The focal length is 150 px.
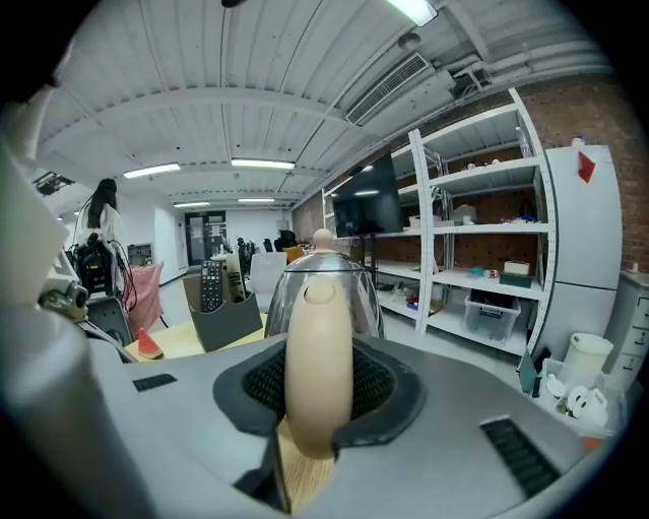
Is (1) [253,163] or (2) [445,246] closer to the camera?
(2) [445,246]

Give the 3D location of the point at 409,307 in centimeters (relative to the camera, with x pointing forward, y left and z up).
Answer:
(148.4, -91.2, -51.4)

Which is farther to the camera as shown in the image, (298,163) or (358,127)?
(298,163)

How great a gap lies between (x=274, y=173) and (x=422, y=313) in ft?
13.794

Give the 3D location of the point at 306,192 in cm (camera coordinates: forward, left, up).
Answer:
(509.7, 64.2, 235.8)

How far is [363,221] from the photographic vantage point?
165.9cm

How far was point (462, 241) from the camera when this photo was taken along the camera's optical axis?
4.461 ft

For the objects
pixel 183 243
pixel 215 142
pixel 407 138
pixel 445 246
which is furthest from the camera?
pixel 183 243

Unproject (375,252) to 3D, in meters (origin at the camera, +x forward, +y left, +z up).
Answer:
(1.725, -0.589, 0.082)

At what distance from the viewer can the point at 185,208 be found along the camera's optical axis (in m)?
4.355

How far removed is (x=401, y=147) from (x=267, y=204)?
182.58 inches

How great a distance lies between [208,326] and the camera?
274mm

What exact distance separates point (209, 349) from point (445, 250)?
2.089 m

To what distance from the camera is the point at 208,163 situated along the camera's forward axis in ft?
8.383

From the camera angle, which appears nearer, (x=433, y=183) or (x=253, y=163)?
(x=433, y=183)

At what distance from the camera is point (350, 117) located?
64.44 inches

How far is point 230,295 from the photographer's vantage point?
1.193ft

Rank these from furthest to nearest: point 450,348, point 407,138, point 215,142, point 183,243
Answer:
point 183,243 → point 215,142 → point 407,138 → point 450,348

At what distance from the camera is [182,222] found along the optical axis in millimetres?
4426

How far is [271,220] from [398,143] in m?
4.708

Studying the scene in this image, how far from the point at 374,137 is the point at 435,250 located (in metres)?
2.256

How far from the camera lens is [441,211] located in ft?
4.996

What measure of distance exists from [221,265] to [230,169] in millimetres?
3699
